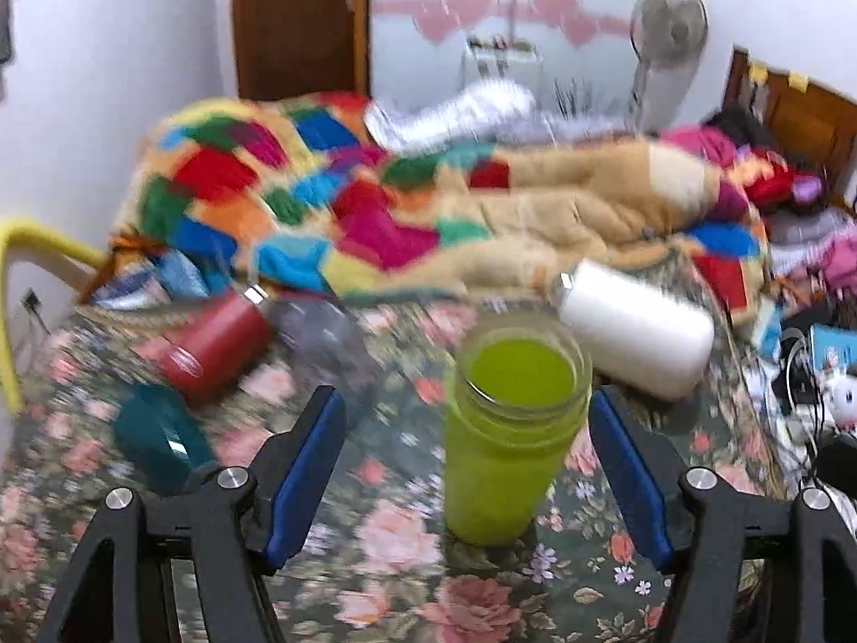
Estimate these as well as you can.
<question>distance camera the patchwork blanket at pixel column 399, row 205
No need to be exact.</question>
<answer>It's about 73 centimeters away.</answer>
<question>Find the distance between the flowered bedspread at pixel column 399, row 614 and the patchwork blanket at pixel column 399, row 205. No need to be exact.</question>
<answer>It comes to 63 centimeters.</answer>
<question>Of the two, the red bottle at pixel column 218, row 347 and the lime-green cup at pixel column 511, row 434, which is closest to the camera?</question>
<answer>Closer: the lime-green cup</answer>
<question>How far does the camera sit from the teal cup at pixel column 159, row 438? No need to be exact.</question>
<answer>Roughly 22 centimeters.</answer>
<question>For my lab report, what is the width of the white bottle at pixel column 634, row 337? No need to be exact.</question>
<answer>8 centimeters or so.</answer>
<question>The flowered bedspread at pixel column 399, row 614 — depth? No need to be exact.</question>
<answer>I'd estimate 21 centimeters.</answer>
